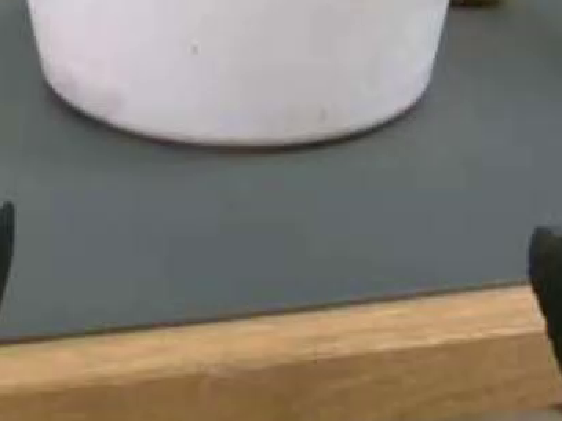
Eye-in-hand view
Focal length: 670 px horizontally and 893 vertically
1. Estimate how far from the lens the point at (456, 274) is.
[A] 9 in
[B] 5 in
A
2. Give me the direct distance from the point at (542, 121) to the point at (61, 178).
[A] 9 in
[B] 14 in
A
3. Determine whether the point at (416, 396) is positioned farther from the camera than the point at (61, 178).
[A] No
[B] Yes
A
4. From the camera, how far is the point at (291, 211)?
[A] 10 in
[B] 16 in
A
5. Compute the depth of the point at (478, 321) in camera coordinates.
[A] 62 in
[B] 32 in
[C] 16 in
[D] 8 in
D
6. In terms of distance to the camera, which is greater: the point at (113, 135) or the point at (542, 121)?
[A] the point at (542, 121)
[B] the point at (113, 135)
A
7. Compute the norm of the vector from the point at (113, 135) to the point at (416, 396).
[A] 13 in
[B] 6 in
B
